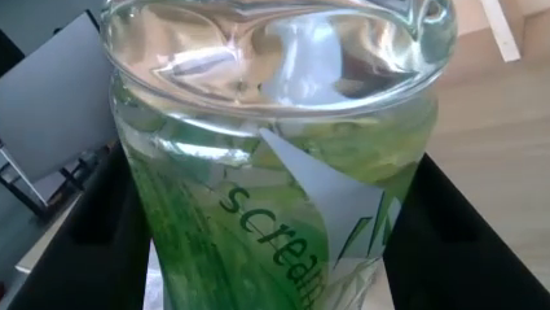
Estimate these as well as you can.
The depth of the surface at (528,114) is 0.48 m.
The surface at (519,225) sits 0.40 m from the camera.
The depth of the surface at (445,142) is 0.52 m.
